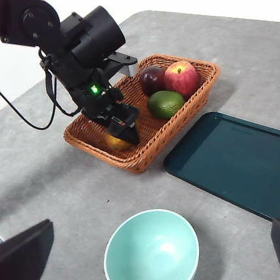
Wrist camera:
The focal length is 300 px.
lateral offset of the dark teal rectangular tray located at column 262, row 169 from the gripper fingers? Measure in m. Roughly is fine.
Right 0.16 metres.

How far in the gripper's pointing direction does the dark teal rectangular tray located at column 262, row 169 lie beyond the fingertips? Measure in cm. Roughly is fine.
32 centimetres.

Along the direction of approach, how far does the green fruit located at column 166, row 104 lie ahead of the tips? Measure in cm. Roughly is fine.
44 centimetres.

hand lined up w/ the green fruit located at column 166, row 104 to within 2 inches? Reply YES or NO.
YES.

